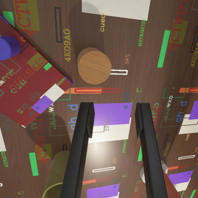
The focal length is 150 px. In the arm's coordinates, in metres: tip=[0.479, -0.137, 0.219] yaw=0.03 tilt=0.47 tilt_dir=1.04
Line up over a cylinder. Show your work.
Cylinder: at (93, 66)
Going straight down, the gripper lands at: (92, 67)
Error right in the picture ≈ 0.002 m
Error up in the picture ≈ 0.002 m
Picture right, in the arm's axes = (cos(yaw), sin(yaw)) = (cos(0.03), sin(0.03)) = (1.000, 0.030)
Picture up, in the arm's axes = (-sin(yaw), cos(yaw)) = (-0.030, 1.000)
Move = error right × picture right + error up × picture up = 0.002 × (1.000, 0.030) + 0.002 × (-0.030, 1.000) = (0.002, 0.002) m
Target = tip + move = (0.479, -0.137) + (0.002, 0.002) = (0.481, -0.135) m
Length of the move = √(0.002² + 0.002²) = 0.003 m
Lined up before moving (within 0.02 m)? 0.003 < 0.02, so yes
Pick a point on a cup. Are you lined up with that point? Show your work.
Cup: at (56, 175)
Going straight down, the gripper lands at: (92, 67)
Error right in the picture ≈ -0.086 m
Error up in the picture ≈ -0.209 m
Picture right, in the arm's axes = (cos(yaw), sin(yaw)) = (cos(0.03), sin(0.03)) = (1.000, 0.030)
Picture up, in the arm's axes = (-sin(yaw), cos(yaw)) = (-0.030, 1.000)
Move = error right × picture right + error up × picture up = -0.086 × (1.000, 0.030) + (-0.209) × (-0.030, 1.000) = (-0.080, -0.212) m
Target = tip + move = (0.479, -0.137) + (-0.080, -0.212) = (0.399, -0.349) m
Length of the move = √((-0.080)² + (-0.212)²) = 0.227 m
Lined up (within 0.02 m)? 0.227 ≥ 0.02, so no
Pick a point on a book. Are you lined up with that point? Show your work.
Book: at (18, 75)
Going straight down, the gripper lands at: (92, 67)
Error right in the picture ≈ -0.128 m
Error up in the picture ≈ -0.017 m
Picture right, in the arm's axes = (cos(yaw), sin(yaw)) = (cos(0.03), sin(0.03)) = (1.000, 0.030)
Picture up, in the arm's axes = (-sin(yaw), cos(yaw)) = (-0.030, 1.000)
Move = error right × picture right + error up × picture up = -0.128 × (1.000, 0.030) + (-0.017) × (-0.030, 1.000) = (-0.127, -0.021) m
Target = tip + move = (0.479, -0.137) + (-0.127, -0.021) = (0.352, -0.158) m
Length of the move = √((-0.127)² + (-0.021)²) = 0.129 m
Lined up (within 0.02 m)? 0.129 ≥ 0.02, so no
